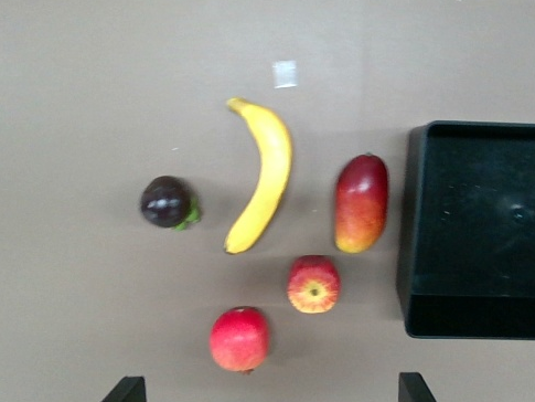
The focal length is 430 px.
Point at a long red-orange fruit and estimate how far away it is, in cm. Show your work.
Pixel: (363, 179)
Opposite edges: (362, 155), (362, 251)
Size in pixels = 251 - 155 = 96 px
Actual size: about 11.5 cm
Distance = focal length * actual size / size in pixels = 430 * 11.5 / 96 = 51.5 cm
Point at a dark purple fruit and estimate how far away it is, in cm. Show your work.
Pixel: (168, 203)
Opposite edges: (140, 202), (196, 202)
Size in pixels = 196 - 140 = 56 px
Actual size: about 6.5 cm
Distance = focal length * actual size / size in pixels = 430 * 6.5 / 56 = 49.9 cm
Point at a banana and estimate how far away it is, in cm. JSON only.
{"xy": [270, 134], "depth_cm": 49.6}
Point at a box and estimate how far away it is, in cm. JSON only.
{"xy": [525, 234], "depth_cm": 55.8}
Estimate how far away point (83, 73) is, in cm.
50.9
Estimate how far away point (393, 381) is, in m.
0.613
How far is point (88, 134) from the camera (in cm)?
52.6
